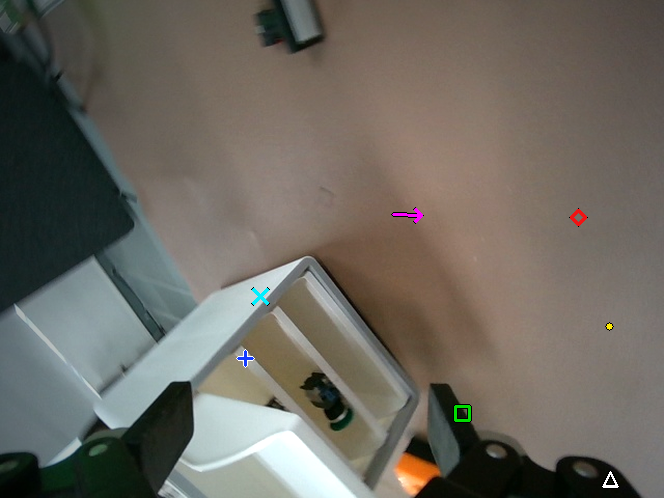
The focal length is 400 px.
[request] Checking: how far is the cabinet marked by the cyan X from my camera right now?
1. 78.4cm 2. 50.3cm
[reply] 2. 50.3cm
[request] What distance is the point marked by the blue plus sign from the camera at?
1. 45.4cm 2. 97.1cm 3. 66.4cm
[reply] 1. 45.4cm
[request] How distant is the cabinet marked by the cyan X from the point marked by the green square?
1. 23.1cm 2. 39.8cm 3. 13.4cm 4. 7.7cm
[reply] 2. 39.8cm
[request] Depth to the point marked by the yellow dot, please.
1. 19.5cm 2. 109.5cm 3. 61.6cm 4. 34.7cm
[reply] 4. 34.7cm
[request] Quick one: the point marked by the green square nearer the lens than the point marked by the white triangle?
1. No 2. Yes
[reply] 1. No
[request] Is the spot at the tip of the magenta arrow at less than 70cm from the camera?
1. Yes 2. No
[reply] 1. Yes
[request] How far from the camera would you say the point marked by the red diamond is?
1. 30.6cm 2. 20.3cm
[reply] 1. 30.6cm
